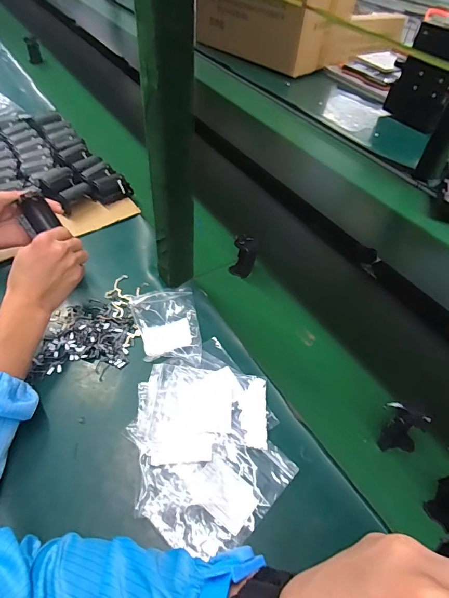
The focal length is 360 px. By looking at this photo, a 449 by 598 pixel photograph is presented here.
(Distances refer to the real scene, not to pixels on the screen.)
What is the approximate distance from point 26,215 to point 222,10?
1.279m

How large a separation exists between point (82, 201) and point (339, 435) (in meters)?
0.619

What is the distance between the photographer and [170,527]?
0.376 metres

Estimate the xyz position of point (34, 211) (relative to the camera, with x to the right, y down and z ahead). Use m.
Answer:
(-0.290, -0.133, 0.554)

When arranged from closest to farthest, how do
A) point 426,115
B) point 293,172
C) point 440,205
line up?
point 440,205 < point 426,115 < point 293,172

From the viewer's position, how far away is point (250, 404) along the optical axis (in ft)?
1.526

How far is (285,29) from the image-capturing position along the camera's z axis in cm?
125.1

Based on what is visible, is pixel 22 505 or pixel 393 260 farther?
pixel 393 260

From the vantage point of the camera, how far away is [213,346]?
522 millimetres

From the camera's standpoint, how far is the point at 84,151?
0.785 metres

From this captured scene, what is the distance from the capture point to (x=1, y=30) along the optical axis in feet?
4.442

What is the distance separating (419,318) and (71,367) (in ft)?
1.909

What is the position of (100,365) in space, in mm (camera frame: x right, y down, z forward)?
(-169, 90, 494)

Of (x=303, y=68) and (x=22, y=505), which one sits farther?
(x=303, y=68)

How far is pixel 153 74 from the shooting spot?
35.8cm

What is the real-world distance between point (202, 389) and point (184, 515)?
5.62 inches

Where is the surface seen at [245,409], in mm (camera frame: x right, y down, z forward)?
(27, 140, 459)

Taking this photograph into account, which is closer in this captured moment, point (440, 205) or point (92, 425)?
point (92, 425)

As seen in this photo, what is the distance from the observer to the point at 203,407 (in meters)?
0.455

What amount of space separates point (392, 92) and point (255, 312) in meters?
0.993

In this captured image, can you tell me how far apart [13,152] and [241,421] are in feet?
2.384

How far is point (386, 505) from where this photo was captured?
420mm

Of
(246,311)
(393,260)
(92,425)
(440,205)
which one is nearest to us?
(92,425)
